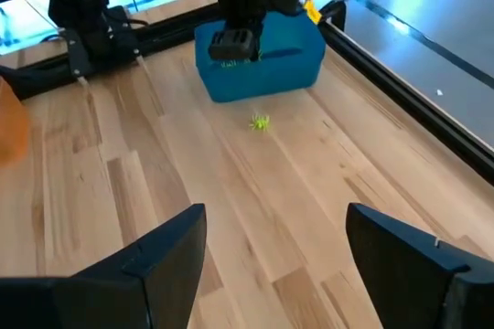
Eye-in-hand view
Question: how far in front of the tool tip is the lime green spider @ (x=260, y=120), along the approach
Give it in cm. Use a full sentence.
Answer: The forward distance from the fingertips along the tool axis to the lime green spider @ (x=260, y=120) is 32.8 cm.

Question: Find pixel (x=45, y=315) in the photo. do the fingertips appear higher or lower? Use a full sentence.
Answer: The fingertips are higher in the photo.

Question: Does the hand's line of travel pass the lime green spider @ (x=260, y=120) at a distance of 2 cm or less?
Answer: no

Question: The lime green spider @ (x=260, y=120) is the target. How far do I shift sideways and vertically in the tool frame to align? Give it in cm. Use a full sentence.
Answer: The in-plane displacement from the gripper axis to the lime green spider @ (x=260, y=120) amounts to 0.1 cm to the left and 3.5 cm down.

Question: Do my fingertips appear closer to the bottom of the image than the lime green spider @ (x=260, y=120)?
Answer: Yes.

